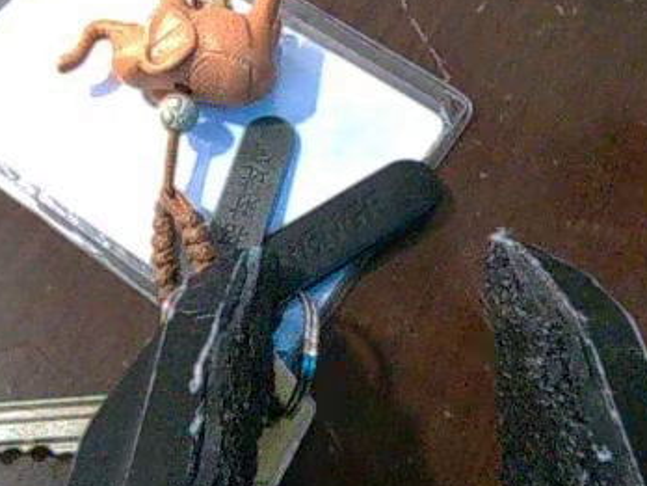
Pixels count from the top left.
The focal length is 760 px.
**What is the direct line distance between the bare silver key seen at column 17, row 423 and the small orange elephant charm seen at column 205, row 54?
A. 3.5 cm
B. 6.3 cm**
B.

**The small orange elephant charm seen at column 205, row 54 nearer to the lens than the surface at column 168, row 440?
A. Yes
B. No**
B.

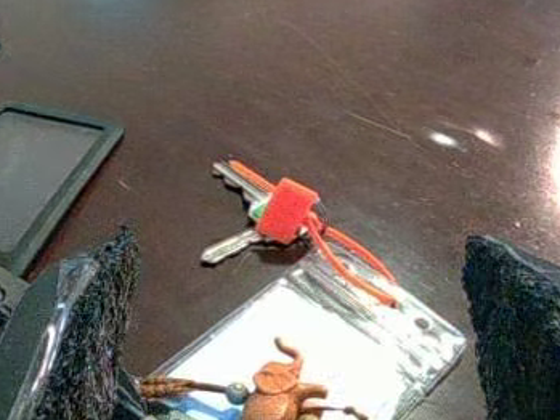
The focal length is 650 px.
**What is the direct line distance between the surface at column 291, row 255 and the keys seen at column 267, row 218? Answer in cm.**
1.7 cm

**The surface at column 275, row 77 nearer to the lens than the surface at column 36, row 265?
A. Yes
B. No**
B.

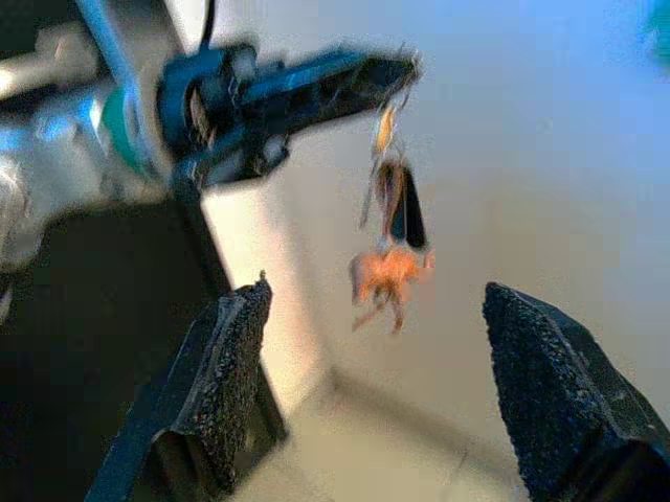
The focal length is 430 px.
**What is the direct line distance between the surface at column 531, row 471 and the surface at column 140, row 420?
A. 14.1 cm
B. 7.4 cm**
B.

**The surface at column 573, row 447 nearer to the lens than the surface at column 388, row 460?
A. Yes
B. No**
A.

